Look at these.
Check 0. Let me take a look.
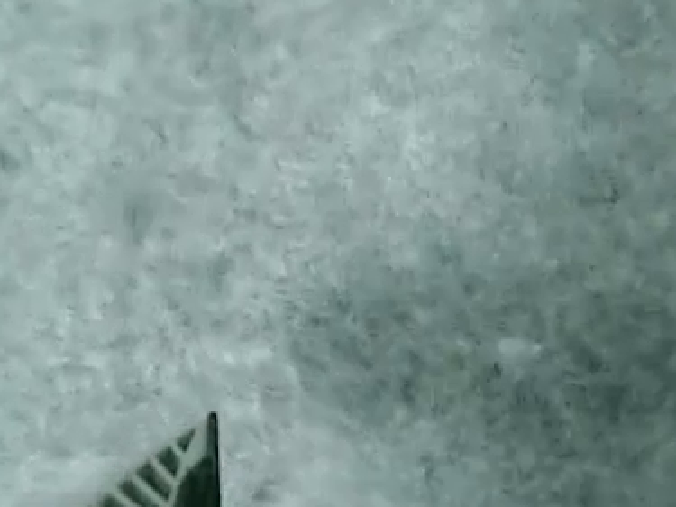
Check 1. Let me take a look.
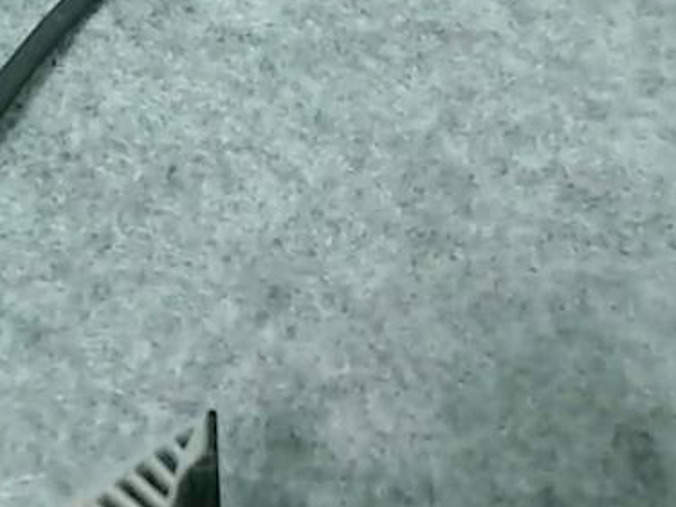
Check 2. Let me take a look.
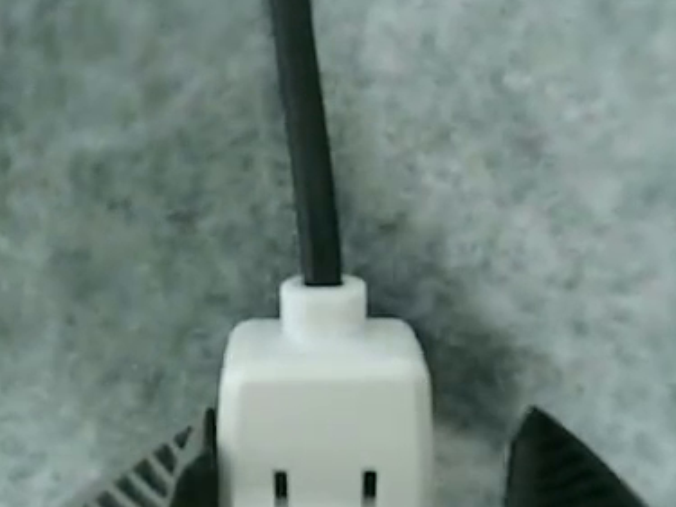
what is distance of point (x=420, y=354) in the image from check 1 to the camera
16.6 cm
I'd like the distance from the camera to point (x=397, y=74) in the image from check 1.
19.0 cm
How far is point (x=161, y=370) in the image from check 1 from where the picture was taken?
15.5 cm
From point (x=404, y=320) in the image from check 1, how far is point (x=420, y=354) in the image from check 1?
0.8 cm
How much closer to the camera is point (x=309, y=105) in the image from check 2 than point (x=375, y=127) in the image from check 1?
6.8 cm
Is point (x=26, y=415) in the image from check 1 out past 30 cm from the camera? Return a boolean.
false
